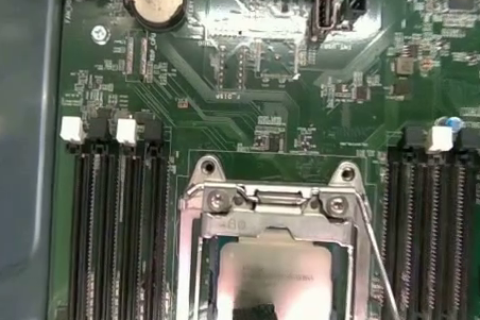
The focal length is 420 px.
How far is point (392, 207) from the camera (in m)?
0.166
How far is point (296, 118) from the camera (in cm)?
17.0
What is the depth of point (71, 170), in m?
0.168
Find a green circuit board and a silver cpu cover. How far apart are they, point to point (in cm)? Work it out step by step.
Green circuit board: at (241, 90), depth ≈ 17.0 cm
Silver cpu cover: at (287, 246), depth ≈ 16.1 cm
Offset in the image plane ≈ 6.3 cm
Depth offset = 17.0 - 16.1 = 0.9 cm
Distance = √(offset in the image plane² + depth offset²) = √(6.3² + 0.9²) = 6.4 cm
